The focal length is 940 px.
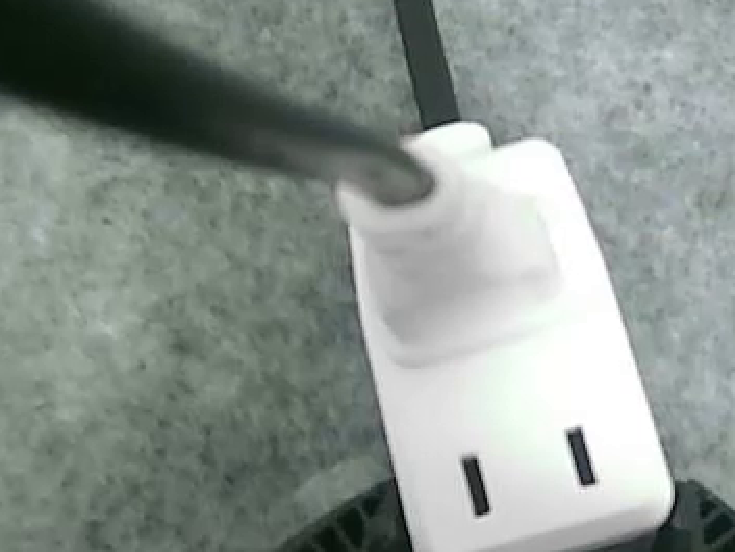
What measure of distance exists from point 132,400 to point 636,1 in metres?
0.10

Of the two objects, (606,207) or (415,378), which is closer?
(415,378)

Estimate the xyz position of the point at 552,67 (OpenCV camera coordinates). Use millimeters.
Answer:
(29, -32, 146)

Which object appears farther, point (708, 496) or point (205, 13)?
point (205, 13)

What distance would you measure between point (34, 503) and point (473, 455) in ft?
0.19

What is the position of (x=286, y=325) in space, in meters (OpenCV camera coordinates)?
(-0.011, 0.007, 0.131)

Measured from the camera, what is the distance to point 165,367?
129 mm

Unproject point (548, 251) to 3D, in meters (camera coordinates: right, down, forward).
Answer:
(0.020, -0.003, 0.103)

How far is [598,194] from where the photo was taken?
139 mm

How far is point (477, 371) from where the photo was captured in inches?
4.07

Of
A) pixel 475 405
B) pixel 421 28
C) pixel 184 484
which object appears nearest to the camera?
pixel 475 405

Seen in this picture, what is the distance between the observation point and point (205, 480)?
124 millimetres

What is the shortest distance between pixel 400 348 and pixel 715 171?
65 millimetres

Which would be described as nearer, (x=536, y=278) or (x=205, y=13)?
(x=536, y=278)

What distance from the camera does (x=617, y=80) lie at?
14.5cm

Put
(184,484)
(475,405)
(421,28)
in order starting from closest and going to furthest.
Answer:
(475,405)
(184,484)
(421,28)

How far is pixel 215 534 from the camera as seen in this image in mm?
122

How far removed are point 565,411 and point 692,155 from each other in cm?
5.9

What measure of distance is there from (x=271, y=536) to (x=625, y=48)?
90 millimetres

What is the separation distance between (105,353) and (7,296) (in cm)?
1.5

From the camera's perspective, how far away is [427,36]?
144 mm

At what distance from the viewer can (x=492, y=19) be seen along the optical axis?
149 millimetres

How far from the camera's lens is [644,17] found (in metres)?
0.15
